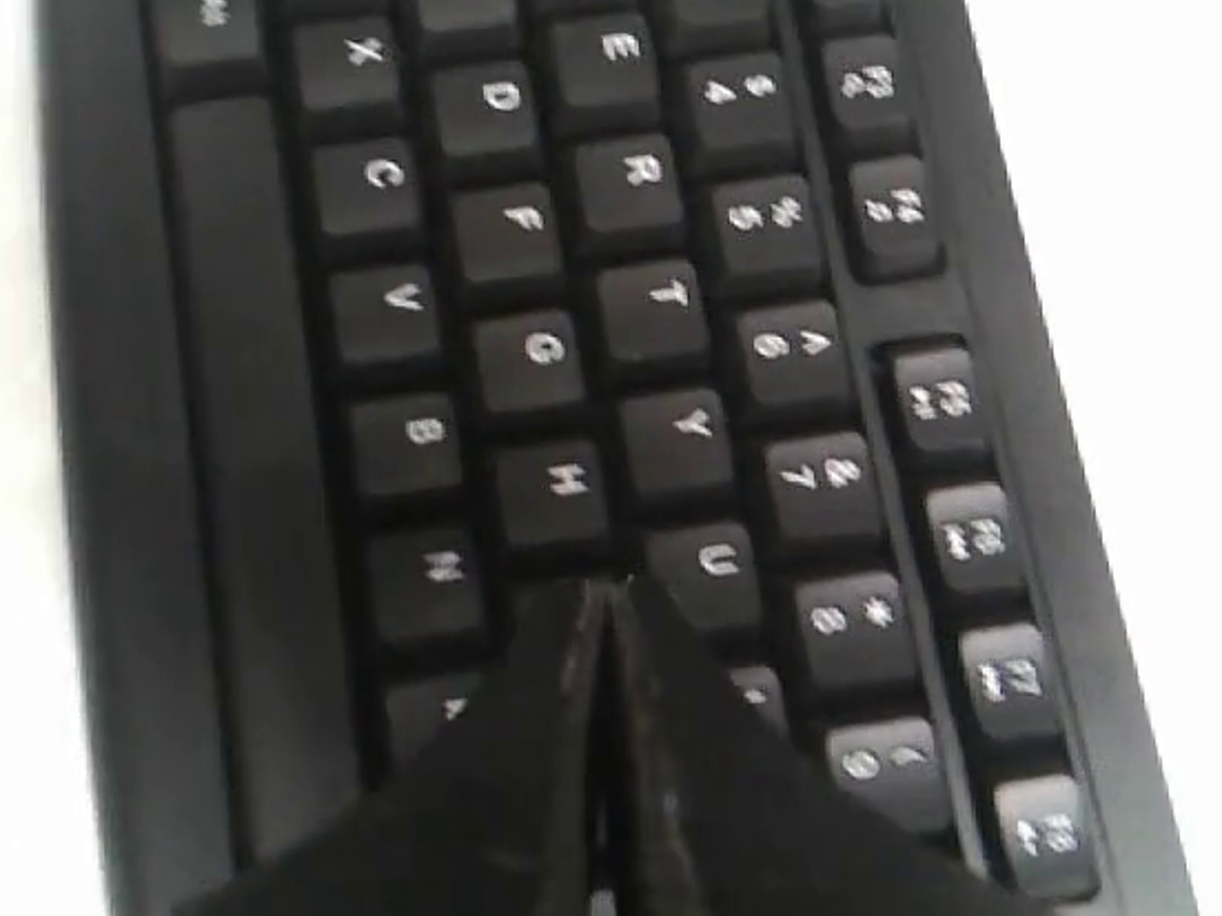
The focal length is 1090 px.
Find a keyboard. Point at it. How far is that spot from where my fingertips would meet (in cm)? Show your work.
Where the fingertips would meet: at (604, 717), depth ≈ 12.0 cm
Keyboard: at (500, 256), depth ≈ 15.7 cm
Ahead = object depth - fingertip depth = 15.7 - 12.0 = 3.7 cm
Right of the fingertips ≈ -1.5 cm
Down from the fingertips ≈ -5.6 cm
Total distance = sqrt(ahead^2 + right^2 + down^2) = sqrt(3.7^2 + (-1.5)^2 + (-5.6)^2) = 6.9 cm
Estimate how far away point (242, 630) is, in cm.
14.8
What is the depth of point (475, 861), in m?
0.064
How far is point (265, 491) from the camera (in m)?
0.151
